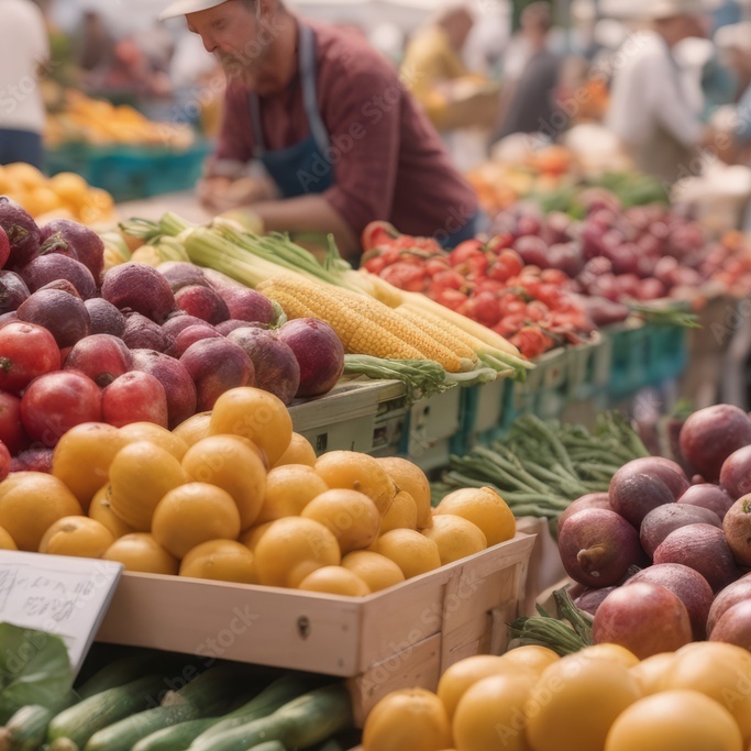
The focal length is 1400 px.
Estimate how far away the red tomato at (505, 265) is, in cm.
465.2
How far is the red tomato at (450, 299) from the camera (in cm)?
407.0
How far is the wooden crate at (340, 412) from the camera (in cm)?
302.0
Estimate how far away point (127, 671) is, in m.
2.18
